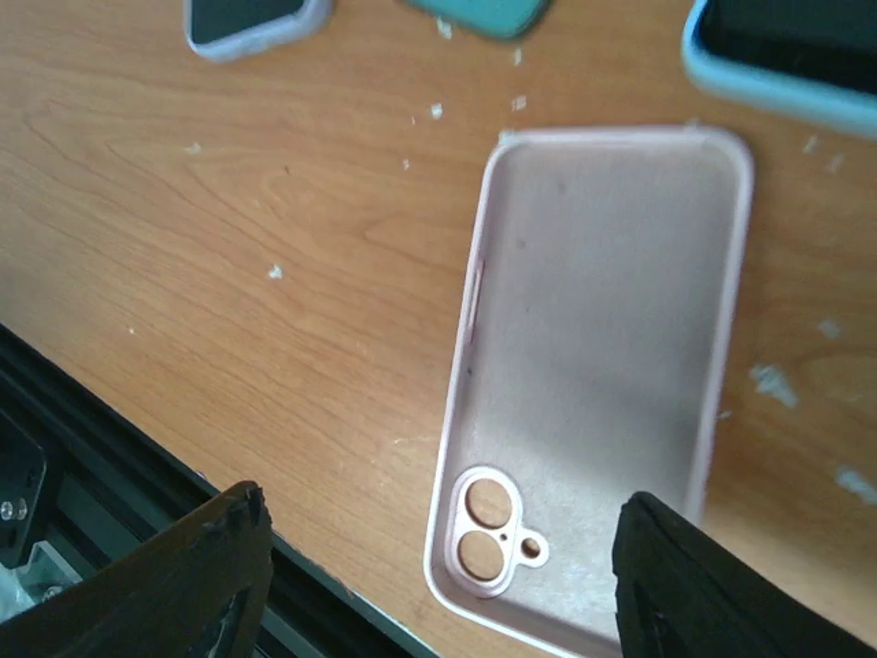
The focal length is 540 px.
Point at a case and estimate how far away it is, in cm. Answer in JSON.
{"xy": [610, 236], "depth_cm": 16.2}
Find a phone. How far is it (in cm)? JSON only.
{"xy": [226, 30], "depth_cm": 22.7}
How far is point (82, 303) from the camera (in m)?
0.280
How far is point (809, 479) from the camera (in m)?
0.137
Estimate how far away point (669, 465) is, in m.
0.152
